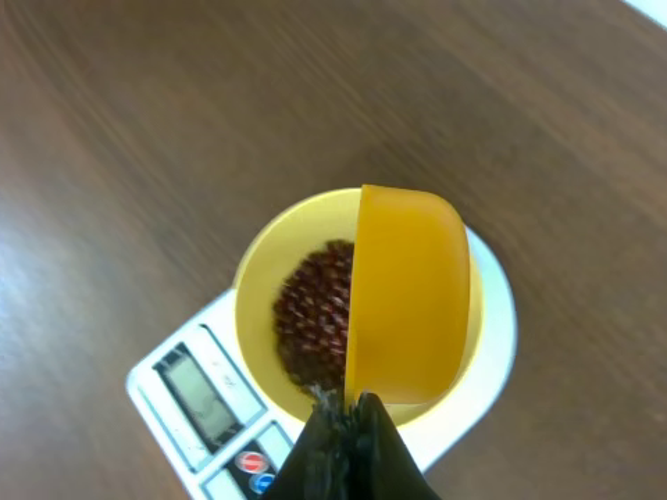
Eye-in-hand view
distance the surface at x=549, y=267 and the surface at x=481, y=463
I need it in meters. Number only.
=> 0.132
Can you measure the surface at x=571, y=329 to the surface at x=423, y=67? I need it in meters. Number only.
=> 0.232
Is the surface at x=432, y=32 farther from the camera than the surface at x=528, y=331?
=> Yes
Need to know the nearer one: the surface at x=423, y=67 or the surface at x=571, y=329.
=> surface at x=571, y=329
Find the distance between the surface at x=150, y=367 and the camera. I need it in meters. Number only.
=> 0.280
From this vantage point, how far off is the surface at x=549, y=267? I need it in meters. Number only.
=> 0.294
